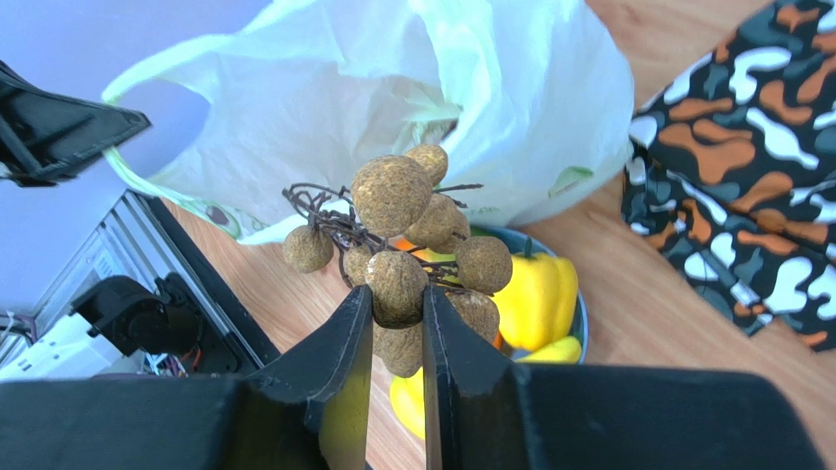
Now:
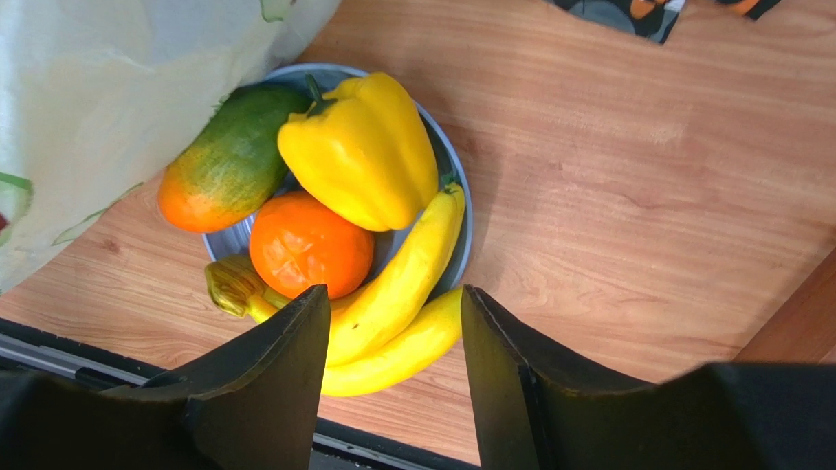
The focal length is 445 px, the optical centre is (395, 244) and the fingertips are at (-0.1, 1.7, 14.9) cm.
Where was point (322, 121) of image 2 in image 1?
[529, 263]
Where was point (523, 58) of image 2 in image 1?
[653, 299]
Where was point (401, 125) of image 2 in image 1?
[568, 291]
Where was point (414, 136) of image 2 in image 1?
[570, 301]
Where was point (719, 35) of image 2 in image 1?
[791, 352]
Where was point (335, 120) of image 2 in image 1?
[537, 267]
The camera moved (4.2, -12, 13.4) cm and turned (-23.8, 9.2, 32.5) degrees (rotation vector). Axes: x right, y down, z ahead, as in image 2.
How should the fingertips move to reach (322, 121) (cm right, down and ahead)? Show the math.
In image 1: (529, 263)
Lens distortion: small
With the camera's turn undone = (529, 263) rotated by (23.8, -9.2, -32.5) degrees = (401, 20)
Disparity in y = 20 - 121 = -101 px
Pixels from centre = 20 - 244 = -224 px
Depth = (focal length * move down - pixels from centre * move ahead) / disparity = (445 * (-12) - (-224) * 13.4) / (-101) = (-5340 - (-3001.6)) / (-101) = -2338.4 / (-101) = 23.2 cm
Right of the camera = (x - centre x) * depth / focal length = (322 - 395) * 23.2 / 445 = -3.8 cm
Down from the camera = (y - centre y) * depth / focal length = (121 - 244) * 23.2 / 445 = -6.4 cm
Offset = (right, down, depth) - fingertips = (-3.8, -6.4, 23.2) - (-0.1, 1.7, 14.9) = (-3.7, -8.1, 8.3) cm
Between the fingers? no
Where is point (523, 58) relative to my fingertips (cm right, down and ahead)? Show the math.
In image 1: (653, 299)
Lens distortion: small
With the camera's turn undone = (653, 299) rotated by (23.8, -9.2, -32.5) degrees = (524, -12)
Disparity in y = -12 - 58 = -70 px
Pixels from centre = -12 - 244 = -256 px
Depth = (focal length * move down - pixels from centre * move ahead) / disparity = (445 * (-12) - (-256) * 13.4) / (-70) = (-5340 - (-3430.4)) / (-70) = -1909.6 / (-70) = 27.3 cm
Right of the camera = (x - centre x) * depth / focal length = (523 - 395) * 27.3 / 445 = 7.9 cm
Down from the camera = (y - centre y) * depth / focal length = (58 - 244) * 27.3 / 445 = -11.4 cm
Offset = (right, down, depth) - fingertips = (7.9, -11.4, 27.3) - (-0.1, 1.7, 14.9) = (8.0, -13.1, 12.4) cm
Between the fingers? no
